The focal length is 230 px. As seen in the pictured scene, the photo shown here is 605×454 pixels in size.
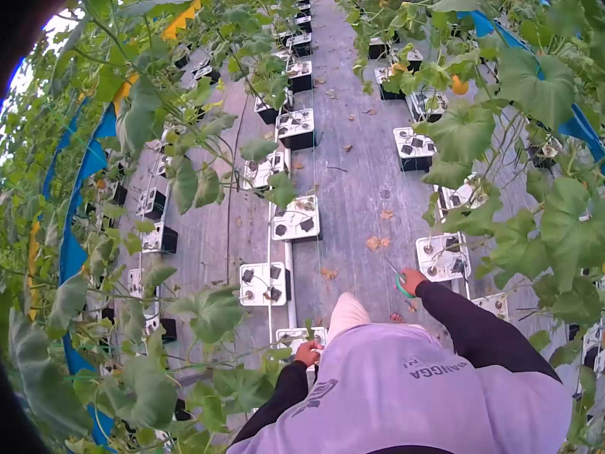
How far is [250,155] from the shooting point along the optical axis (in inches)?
35.21

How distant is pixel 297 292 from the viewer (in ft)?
4.961

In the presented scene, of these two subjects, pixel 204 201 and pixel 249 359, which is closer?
pixel 204 201

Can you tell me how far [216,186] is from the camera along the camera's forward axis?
827mm

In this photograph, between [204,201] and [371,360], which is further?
[204,201]

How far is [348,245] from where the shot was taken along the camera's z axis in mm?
1516

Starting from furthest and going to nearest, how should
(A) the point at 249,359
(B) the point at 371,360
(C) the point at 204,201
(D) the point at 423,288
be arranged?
(A) the point at 249,359 → (C) the point at 204,201 → (D) the point at 423,288 → (B) the point at 371,360

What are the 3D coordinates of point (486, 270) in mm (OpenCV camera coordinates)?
(809, 191, 782)

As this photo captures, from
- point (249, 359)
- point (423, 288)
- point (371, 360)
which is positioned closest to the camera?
point (371, 360)

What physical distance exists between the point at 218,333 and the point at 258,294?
0.972m

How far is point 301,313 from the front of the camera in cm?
145.0

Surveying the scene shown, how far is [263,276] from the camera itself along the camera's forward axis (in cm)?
138.2

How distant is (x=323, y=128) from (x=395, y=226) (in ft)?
3.379

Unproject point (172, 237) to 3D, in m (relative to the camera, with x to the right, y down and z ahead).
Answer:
(-1.278, 0.091, 2.012)

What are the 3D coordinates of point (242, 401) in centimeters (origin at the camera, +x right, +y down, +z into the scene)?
(-16.7, 42.8, 44.5)

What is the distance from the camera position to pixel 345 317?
0.736 m

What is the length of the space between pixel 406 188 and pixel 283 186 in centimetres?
93.3

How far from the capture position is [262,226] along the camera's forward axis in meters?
1.737

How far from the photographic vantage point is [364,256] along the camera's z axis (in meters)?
1.456

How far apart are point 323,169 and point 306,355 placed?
140.5cm

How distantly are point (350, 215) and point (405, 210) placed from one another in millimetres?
385

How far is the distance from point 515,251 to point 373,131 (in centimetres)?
162.1
